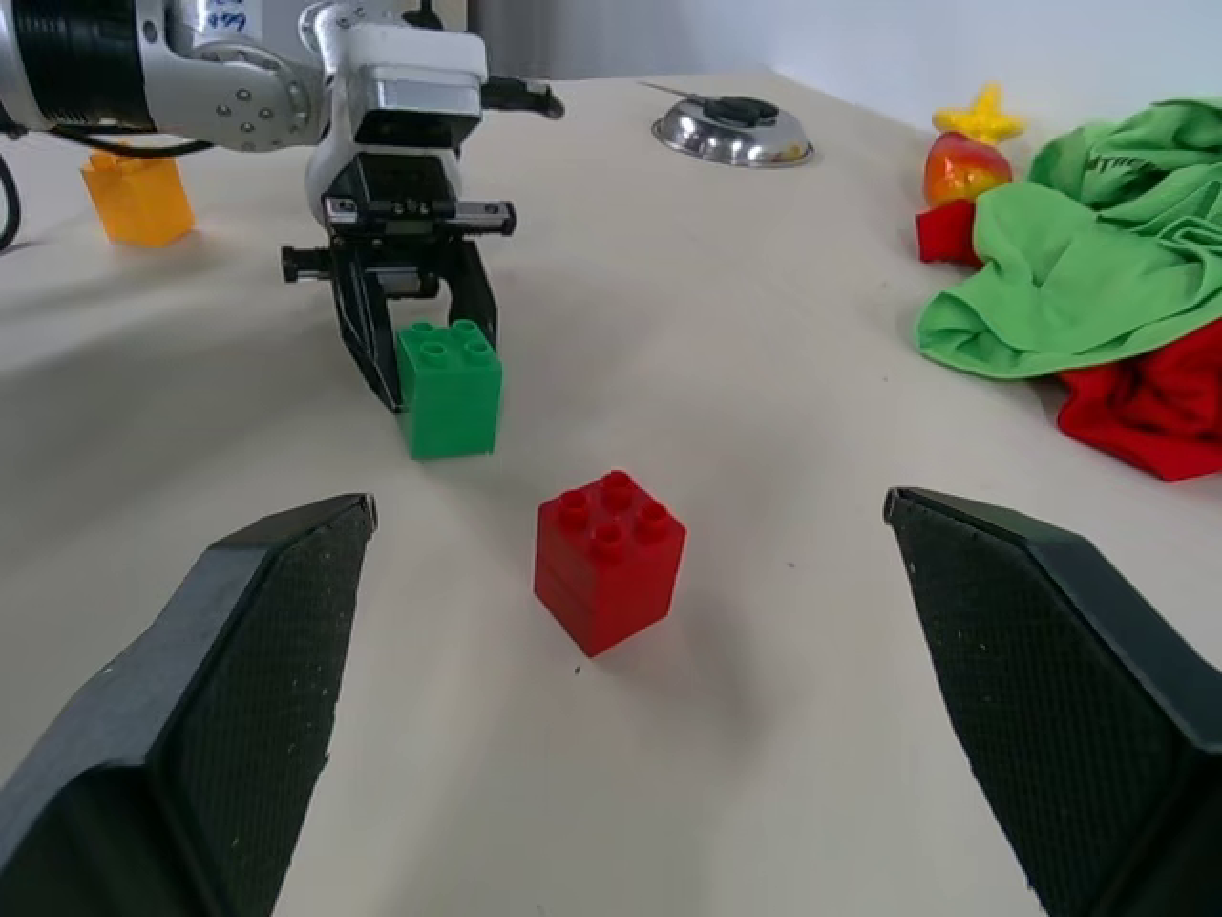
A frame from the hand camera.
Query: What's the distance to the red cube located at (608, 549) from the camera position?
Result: 8.0in.
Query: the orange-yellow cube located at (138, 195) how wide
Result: 1.6in.
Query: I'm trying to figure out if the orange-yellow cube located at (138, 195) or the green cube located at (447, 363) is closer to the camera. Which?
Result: The green cube.
